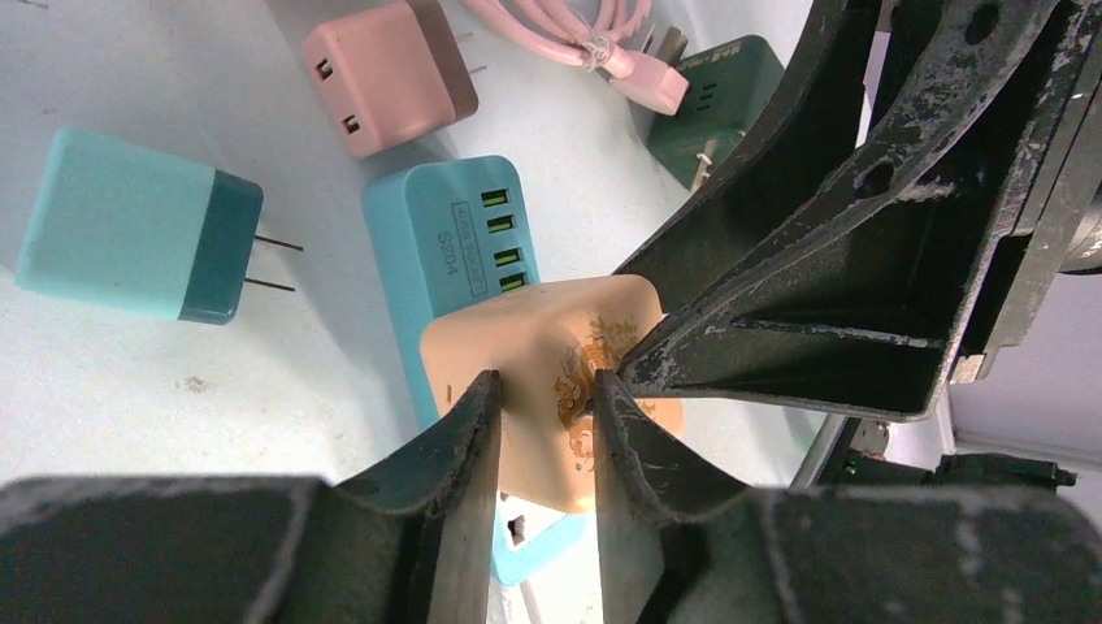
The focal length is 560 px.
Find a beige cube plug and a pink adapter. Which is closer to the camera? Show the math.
Beige cube plug: pixel (556, 330), depth ≈ 14.5 cm
Pink adapter: pixel (380, 55), depth ≈ 17.5 cm
Depths: 14.5 < 17.5
Closer: beige cube plug
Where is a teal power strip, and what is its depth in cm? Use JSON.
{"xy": [446, 215], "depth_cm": 18.8}
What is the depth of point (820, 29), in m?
0.159
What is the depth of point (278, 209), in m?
0.180
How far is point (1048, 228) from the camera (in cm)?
12.1
